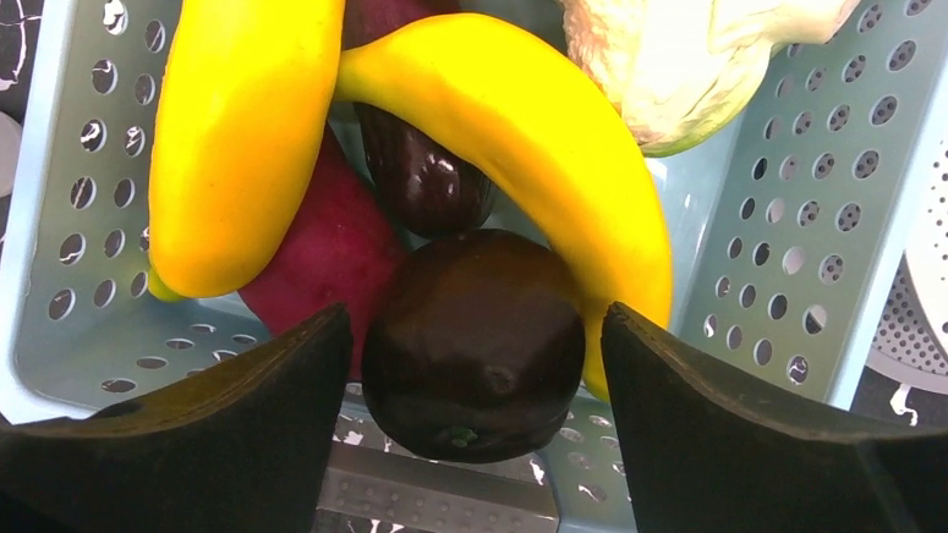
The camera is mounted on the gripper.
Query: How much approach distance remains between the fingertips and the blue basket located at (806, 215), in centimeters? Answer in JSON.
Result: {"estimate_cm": 2.9}
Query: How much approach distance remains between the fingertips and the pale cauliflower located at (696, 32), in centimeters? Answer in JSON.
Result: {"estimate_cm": 4.4}
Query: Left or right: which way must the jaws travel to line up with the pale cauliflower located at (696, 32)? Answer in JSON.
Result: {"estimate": "right"}
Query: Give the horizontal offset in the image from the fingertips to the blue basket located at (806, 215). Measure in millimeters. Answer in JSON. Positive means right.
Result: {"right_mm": 103}
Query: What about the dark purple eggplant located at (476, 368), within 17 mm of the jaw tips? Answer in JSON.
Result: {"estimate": false}
